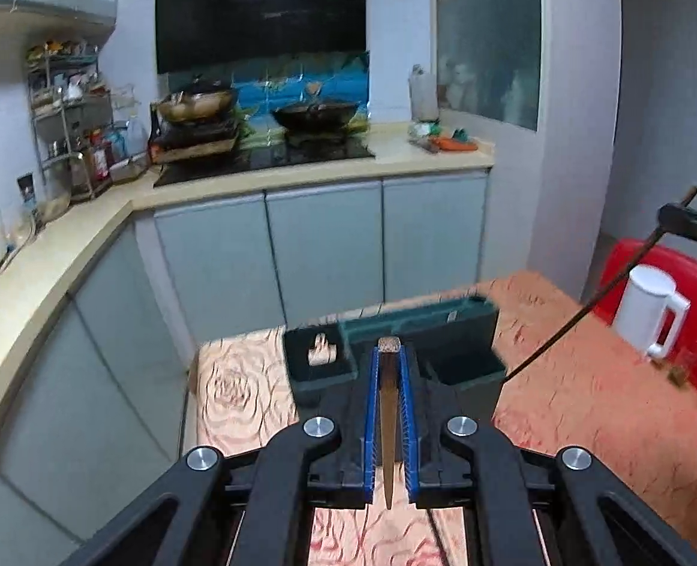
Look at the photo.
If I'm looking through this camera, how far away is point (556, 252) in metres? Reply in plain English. The distance between the lens and point (556, 252) is 1.058 m.
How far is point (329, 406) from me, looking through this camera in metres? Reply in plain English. Point (329, 406) appears at a camera distance of 0.090 m.
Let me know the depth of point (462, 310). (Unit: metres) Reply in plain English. The distance from the camera to point (462, 310) is 0.351 m.
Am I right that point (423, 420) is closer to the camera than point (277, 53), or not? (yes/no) yes
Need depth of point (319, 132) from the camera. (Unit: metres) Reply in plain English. By my estimate, point (319, 132) is 1.244 m from the camera.
